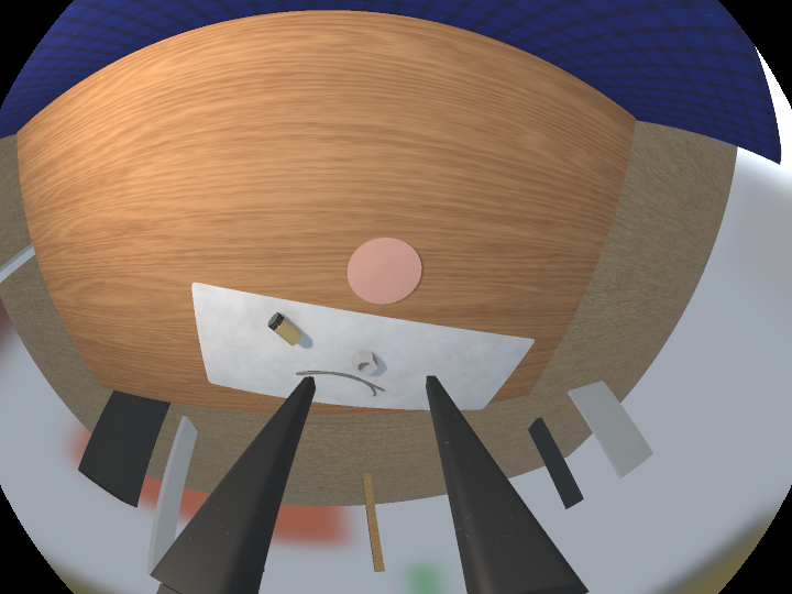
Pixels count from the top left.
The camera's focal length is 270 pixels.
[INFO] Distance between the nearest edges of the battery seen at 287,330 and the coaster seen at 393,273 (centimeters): 10.8 cm
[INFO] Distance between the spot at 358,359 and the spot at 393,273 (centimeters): 15.9 cm
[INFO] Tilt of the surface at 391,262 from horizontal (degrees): 0°
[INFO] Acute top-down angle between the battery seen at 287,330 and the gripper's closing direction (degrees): 56°
